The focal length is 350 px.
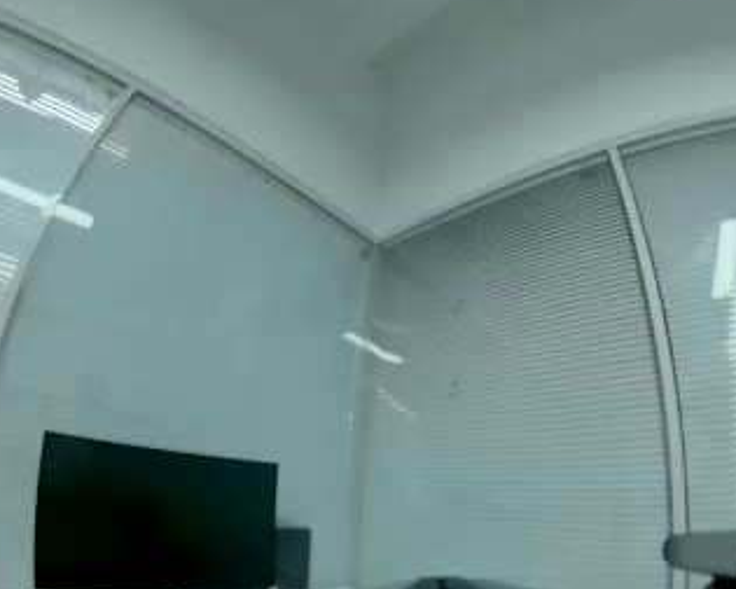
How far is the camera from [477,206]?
4.509ft

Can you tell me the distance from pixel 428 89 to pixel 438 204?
0.956m

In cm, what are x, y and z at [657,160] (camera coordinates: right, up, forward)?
(87.8, 49.6, 93.8)

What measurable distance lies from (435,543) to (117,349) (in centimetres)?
107.2

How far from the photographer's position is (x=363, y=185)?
1799mm

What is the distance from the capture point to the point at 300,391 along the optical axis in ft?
4.020

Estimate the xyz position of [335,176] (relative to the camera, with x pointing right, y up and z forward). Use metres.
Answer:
(-0.151, 0.537, 1.671)

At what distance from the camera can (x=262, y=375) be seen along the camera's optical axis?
1.145 meters

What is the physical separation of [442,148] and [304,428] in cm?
138.6

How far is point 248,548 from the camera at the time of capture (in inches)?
29.30

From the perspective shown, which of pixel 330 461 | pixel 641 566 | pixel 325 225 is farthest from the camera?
pixel 325 225

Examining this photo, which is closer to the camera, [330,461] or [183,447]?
[183,447]

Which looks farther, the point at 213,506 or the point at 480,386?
the point at 480,386

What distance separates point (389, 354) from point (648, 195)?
1045 millimetres

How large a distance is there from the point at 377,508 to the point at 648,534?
0.873 meters

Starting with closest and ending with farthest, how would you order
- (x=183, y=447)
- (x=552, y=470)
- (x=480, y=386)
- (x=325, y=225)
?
(x=552, y=470), (x=183, y=447), (x=480, y=386), (x=325, y=225)

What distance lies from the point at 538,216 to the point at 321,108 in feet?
3.766

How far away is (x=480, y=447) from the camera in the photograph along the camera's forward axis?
3.064ft

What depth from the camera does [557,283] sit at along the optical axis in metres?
1.007

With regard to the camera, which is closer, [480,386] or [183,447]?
[183,447]

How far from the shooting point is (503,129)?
1.464m

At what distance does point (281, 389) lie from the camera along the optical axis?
46.25 inches

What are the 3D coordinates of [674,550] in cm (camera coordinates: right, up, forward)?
(18.8, -14.3, 12.7)
